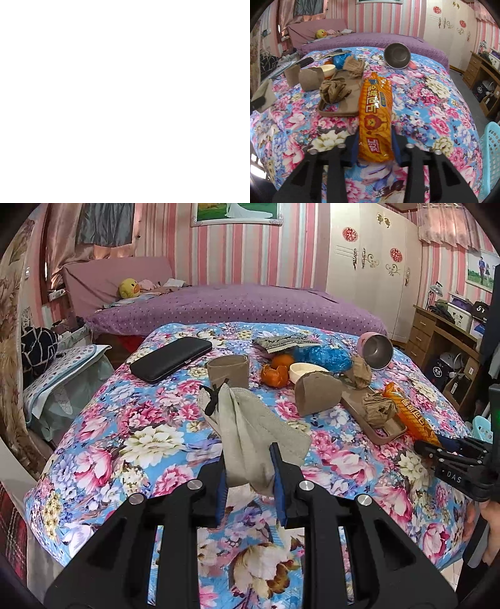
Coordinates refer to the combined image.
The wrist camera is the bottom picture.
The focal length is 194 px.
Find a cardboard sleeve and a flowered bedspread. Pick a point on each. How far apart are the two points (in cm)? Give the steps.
Cardboard sleeve: at (228, 372), depth ≈ 21.0 cm
Flowered bedspread: at (140, 440), depth ≈ 17.8 cm
Difference in the image plane ≈ 11.7 cm
Depth difference = 21.0 - 17.8 = 3.2 cm
Total distance = sqrt(difference in the image plane^2 + depth difference^2) = sqrt(11.7^2 + 3.2^2) = 12.1 cm
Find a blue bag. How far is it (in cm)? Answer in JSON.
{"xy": [325, 356], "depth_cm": 27.8}
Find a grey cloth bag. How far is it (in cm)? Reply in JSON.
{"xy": [250, 428], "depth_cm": 12.9}
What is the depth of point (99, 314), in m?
0.968
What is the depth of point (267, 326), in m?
0.454
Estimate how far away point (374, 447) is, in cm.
18.6
